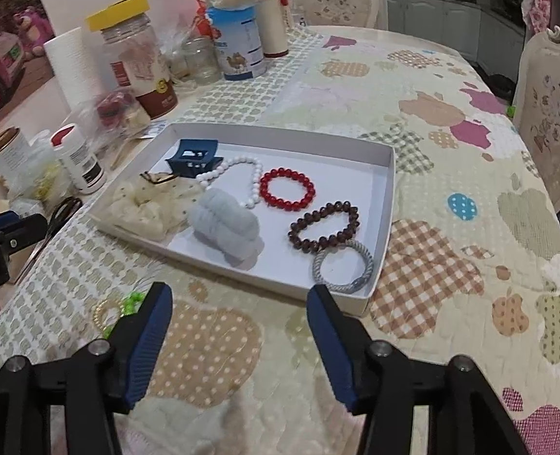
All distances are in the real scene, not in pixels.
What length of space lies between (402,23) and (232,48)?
2.94 m

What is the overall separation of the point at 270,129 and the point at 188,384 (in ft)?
1.05

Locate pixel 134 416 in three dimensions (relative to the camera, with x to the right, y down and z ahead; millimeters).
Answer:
(-116, 166, 194)

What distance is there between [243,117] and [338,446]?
47.0 cm

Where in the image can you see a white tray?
(387,192)

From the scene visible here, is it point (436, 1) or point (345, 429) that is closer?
point (345, 429)

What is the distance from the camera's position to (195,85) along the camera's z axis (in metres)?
0.61

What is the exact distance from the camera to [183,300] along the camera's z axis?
268 millimetres

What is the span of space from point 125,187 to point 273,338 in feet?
0.85

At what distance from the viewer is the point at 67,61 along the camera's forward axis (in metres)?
0.37

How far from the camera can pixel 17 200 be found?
32.7 centimetres

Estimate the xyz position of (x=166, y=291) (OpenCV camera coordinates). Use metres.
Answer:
(-0.046, 0.027, 0.113)

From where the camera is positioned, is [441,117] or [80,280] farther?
[441,117]

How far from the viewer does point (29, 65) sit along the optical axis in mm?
332

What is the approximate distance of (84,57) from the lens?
39.1 cm

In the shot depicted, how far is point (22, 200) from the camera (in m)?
0.33

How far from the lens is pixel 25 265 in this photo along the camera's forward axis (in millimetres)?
308
